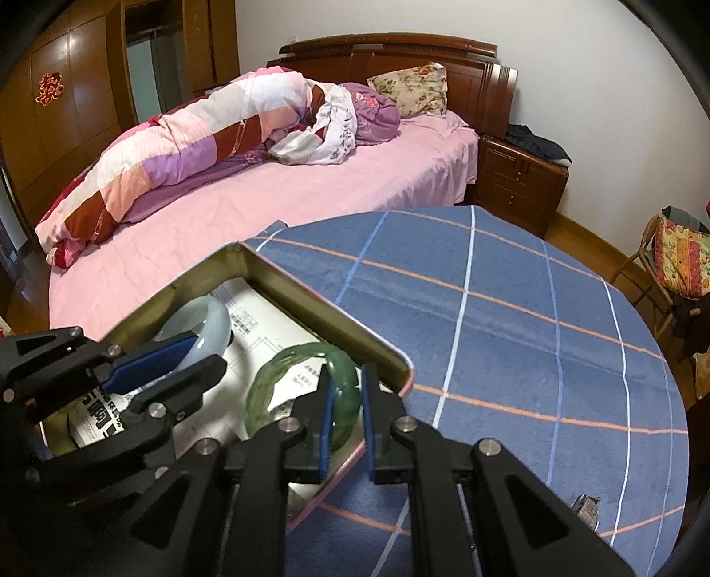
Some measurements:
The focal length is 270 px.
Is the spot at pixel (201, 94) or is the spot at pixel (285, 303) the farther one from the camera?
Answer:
spot at pixel (201, 94)
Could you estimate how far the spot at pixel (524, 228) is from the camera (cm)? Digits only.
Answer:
127.8
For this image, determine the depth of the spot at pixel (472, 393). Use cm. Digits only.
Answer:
15.6
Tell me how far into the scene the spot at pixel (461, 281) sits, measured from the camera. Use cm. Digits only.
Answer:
21.2
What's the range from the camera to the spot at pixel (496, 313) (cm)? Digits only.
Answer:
19.2
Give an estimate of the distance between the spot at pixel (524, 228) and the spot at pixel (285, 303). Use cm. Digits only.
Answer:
158.6
